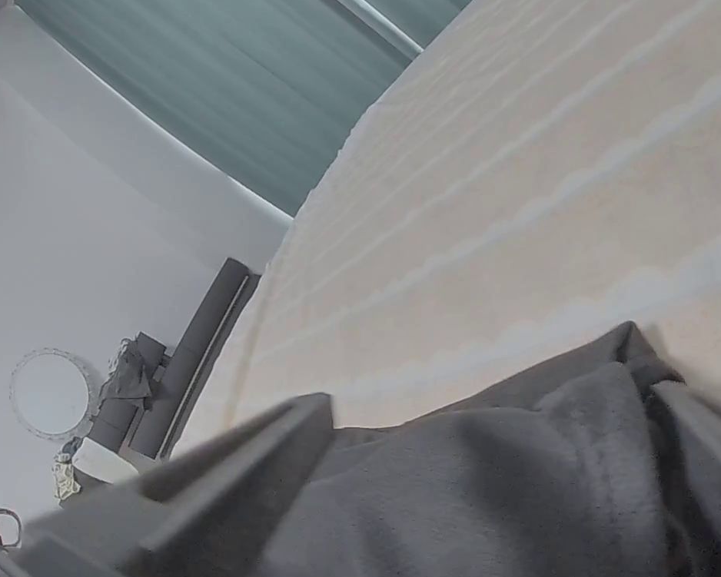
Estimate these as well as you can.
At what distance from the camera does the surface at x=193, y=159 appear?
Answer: 2.50 m
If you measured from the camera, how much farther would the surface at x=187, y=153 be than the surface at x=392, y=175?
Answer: 1.99 m
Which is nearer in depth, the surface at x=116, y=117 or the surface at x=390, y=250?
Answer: the surface at x=390, y=250
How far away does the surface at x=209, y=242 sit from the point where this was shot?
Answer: 2.44 m
